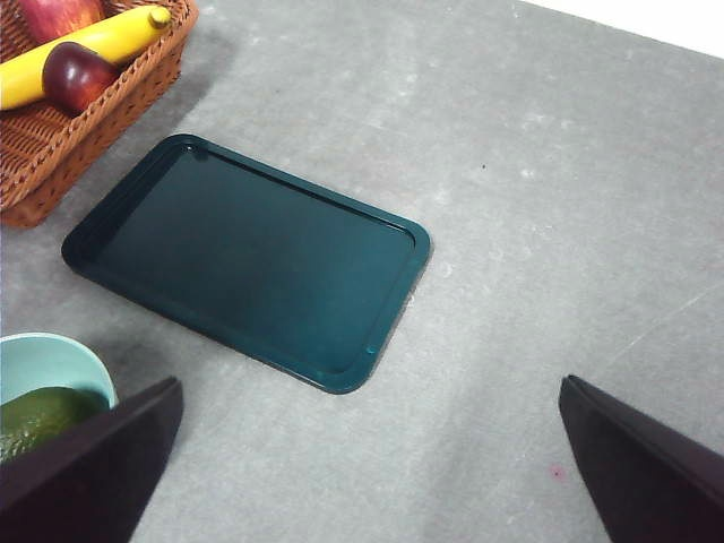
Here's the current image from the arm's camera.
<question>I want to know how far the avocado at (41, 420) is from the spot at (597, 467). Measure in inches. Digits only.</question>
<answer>12.1</answer>
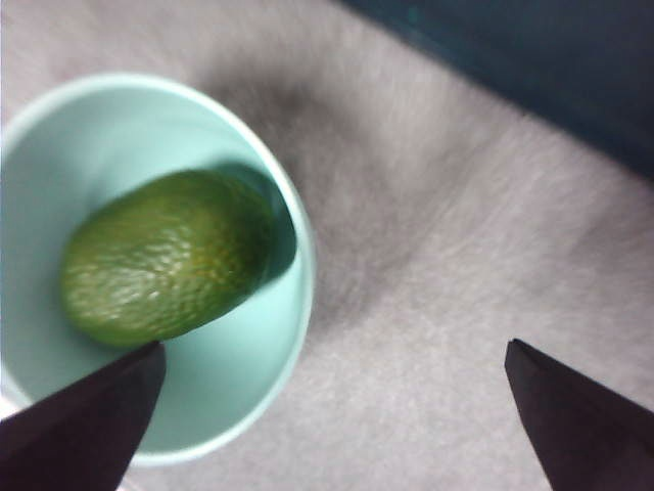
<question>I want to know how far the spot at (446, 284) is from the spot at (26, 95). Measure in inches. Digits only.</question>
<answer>8.0</answer>
